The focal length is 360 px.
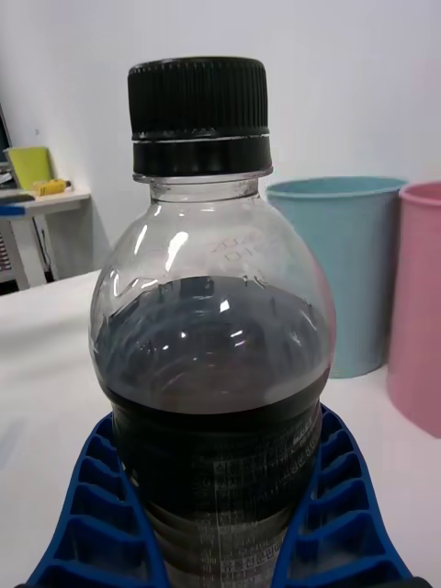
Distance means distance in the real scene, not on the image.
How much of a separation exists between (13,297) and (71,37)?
954 millimetres

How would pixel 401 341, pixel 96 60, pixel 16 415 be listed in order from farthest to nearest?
pixel 96 60 > pixel 16 415 > pixel 401 341

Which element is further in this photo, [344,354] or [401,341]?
[344,354]

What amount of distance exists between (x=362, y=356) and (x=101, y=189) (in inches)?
49.77

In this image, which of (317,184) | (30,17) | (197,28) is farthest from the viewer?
(30,17)

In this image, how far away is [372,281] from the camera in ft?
1.278

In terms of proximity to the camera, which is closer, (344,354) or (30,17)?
(344,354)

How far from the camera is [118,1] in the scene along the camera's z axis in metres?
0.884

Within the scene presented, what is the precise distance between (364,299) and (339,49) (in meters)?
0.339

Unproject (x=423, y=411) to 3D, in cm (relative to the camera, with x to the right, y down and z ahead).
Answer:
(19.9, 11.0, 34.4)

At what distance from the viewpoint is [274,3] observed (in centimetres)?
53.1

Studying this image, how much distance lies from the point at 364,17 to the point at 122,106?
78.8cm

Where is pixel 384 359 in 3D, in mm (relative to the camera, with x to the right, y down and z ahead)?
(207, 78, 445)

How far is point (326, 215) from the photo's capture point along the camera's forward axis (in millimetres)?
364

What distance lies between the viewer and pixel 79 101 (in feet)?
4.287

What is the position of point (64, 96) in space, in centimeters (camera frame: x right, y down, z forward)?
(-60.4, -79.6, 142.0)

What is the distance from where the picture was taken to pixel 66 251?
7.259 ft

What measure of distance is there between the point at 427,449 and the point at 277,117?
1.696 feet

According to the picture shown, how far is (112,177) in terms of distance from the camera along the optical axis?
50.45 inches

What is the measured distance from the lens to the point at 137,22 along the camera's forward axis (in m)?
0.841

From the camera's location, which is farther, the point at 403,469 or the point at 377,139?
the point at 377,139

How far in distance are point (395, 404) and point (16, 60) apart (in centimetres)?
233.7

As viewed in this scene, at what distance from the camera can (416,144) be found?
429mm
